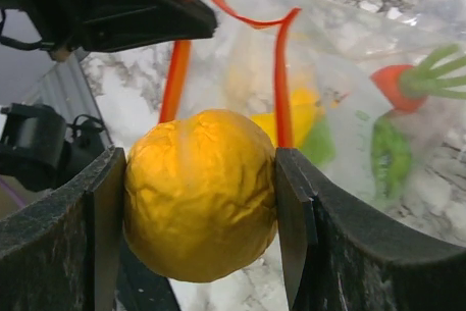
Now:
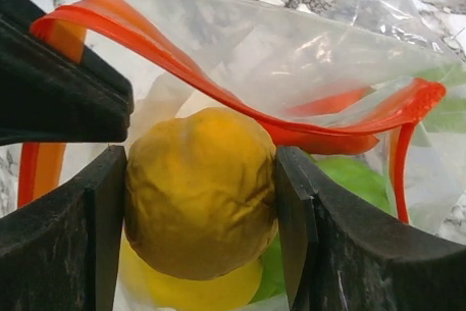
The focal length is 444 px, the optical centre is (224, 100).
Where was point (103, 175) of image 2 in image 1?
on the gripper
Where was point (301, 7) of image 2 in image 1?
[391, 10]
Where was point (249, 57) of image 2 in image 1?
[347, 49]
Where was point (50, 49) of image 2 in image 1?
[182, 7]
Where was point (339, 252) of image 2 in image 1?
on the gripper
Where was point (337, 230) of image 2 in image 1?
on the gripper
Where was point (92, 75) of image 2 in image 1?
[199, 19]
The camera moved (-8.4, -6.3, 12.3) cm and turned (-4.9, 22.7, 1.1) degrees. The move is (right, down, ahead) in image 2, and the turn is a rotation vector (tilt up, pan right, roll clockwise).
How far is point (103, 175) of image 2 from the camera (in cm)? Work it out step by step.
In image 1: it moves with the camera, so can't triangulate
Depth ≈ 11.2 cm
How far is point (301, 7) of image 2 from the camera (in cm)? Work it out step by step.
In image 1: (391, 10)
Lens distortion: small
Without the rotation = (391, 10) rotated by (4.9, -22.7, -1.1) degrees = (207, -25)
Shift in x = 207 − 301 = -94 px
Pixels from centre = 207 − 224 = -17 px
Depth = (focal length × move right − pixels from centre × move ahead) / shift = (444 × (-8.4) − (-17) × 12.3) / (-94) = (-3729.6 − (-209.1)) / (-94) = -3520.5 / (-94) = 37.5 cm
